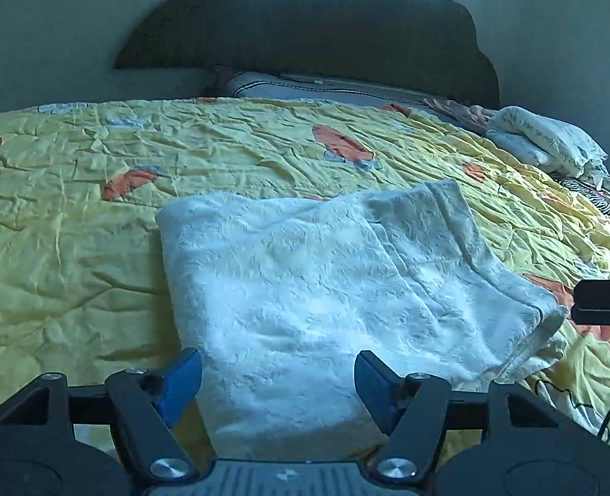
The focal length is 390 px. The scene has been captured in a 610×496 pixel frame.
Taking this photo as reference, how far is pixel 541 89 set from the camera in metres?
1.820

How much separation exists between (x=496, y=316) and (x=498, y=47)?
2.322 meters

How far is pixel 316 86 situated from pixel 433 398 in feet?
4.468

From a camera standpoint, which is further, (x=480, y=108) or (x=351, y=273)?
(x=480, y=108)

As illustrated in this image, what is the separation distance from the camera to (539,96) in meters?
1.847

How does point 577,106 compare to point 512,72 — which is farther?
point 512,72

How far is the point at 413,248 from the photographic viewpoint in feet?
1.035

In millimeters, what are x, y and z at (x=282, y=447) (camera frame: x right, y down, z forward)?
(-8, 82, 146)

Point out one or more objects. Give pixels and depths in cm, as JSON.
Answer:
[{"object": "white textured pants", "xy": [331, 291], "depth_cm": 24.9}, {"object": "yellow quilt", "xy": [30, 239], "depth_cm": 27.5}, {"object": "dark headboard", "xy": [331, 21], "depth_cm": 145.8}]

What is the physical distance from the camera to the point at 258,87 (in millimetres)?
1140

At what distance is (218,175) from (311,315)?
277mm

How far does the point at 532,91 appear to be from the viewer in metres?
1.881

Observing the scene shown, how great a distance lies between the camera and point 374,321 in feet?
0.763

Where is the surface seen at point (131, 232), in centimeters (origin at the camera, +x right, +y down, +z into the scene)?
(-15.0, -1.4, 31.5)

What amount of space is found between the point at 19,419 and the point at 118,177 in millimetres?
385

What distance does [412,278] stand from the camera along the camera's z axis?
28.2 cm

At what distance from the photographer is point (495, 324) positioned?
0.242 metres
